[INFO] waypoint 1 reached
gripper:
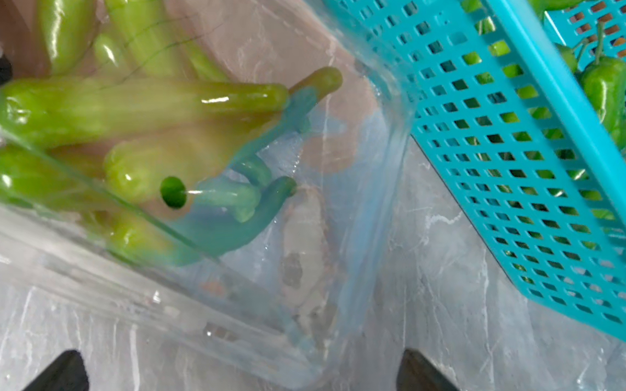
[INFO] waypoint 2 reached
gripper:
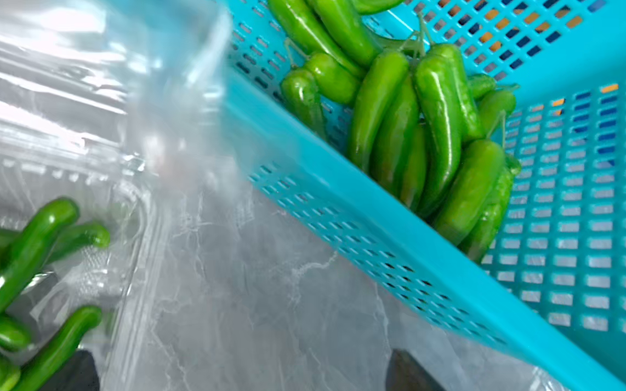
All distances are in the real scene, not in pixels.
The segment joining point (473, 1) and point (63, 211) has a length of 0.311 m.
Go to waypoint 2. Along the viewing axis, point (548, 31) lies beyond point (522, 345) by 0.162 m.
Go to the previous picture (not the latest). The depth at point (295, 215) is 0.211 m.
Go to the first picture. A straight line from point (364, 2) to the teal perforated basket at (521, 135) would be 0.100 m long.
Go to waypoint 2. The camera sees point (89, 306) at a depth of 0.159 m.
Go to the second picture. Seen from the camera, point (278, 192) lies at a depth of 0.202 m.
